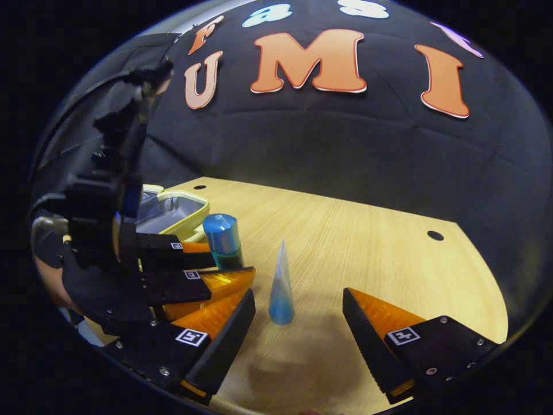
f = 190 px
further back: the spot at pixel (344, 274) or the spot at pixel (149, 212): spot at pixel (149, 212)
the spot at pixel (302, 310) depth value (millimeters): 216
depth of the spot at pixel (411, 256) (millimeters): 295
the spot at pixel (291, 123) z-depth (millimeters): 503
